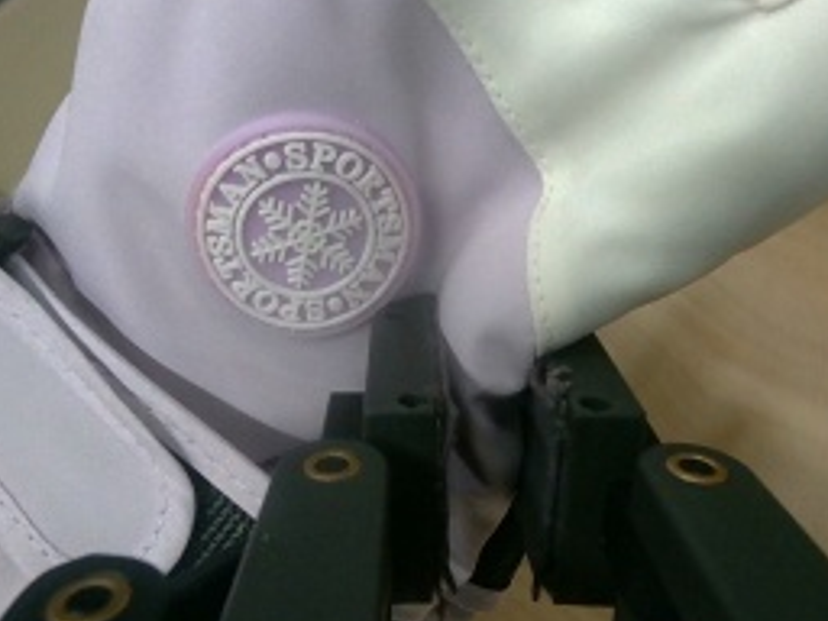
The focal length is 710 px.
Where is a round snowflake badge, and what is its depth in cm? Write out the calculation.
Location: (305, 202)
Opposite edges: (198, 245), (412, 214)
Apparent size = √((412 - 198)² + (245 - 214)²) = 216 px
Real size ≈ 2.9 cm
Distance = focal length · real size / apparent size = 710 · 2.9 / 216 = 9.5 cm
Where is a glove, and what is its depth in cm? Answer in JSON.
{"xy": [502, 124], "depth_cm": 8.9}
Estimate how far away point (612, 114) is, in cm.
8.4
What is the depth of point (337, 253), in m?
0.096
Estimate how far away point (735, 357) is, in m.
0.236
